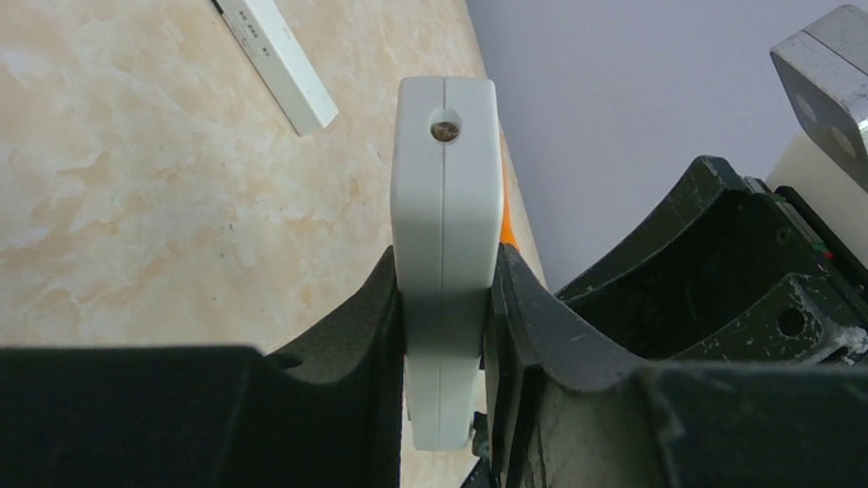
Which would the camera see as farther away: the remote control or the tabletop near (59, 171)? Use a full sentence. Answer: Of the pair the remote control and the tabletop, the one farther out is the tabletop.
